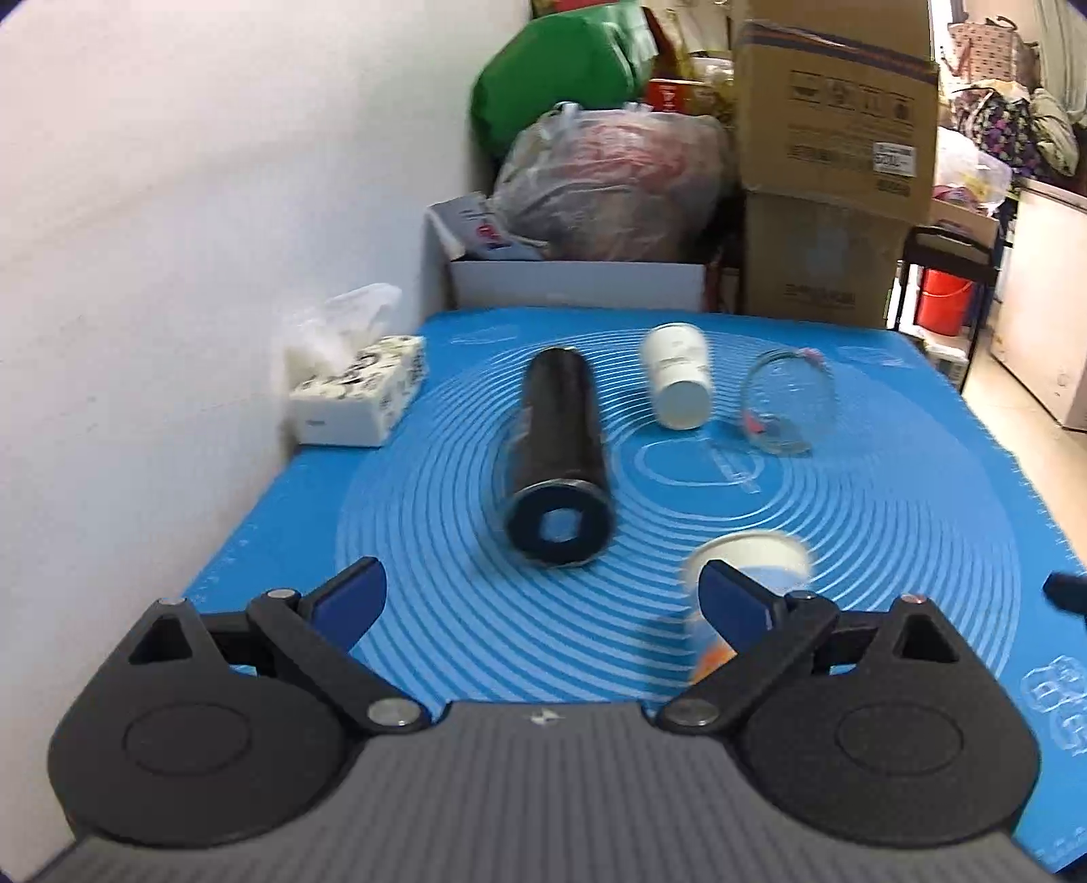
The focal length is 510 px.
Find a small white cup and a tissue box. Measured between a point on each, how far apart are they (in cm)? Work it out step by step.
Small white cup: pixel (676, 384), depth ≈ 39.8 cm
Tissue box: pixel (354, 397), depth ≈ 40.2 cm
Gap in the image plane ≈ 26.6 cm
Depth gap = 40.2 - 39.8 = 0.4 cm
Straight-line distance = √(gap in the image plane² + depth gap²) = √(26.6² + 0.4²) = 26.6 cm
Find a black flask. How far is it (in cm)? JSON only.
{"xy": [559, 462], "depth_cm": 29.0}
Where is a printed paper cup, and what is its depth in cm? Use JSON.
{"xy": [747, 553], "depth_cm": 22.1}
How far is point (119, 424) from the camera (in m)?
0.248
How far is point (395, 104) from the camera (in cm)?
53.5
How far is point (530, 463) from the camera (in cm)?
29.6
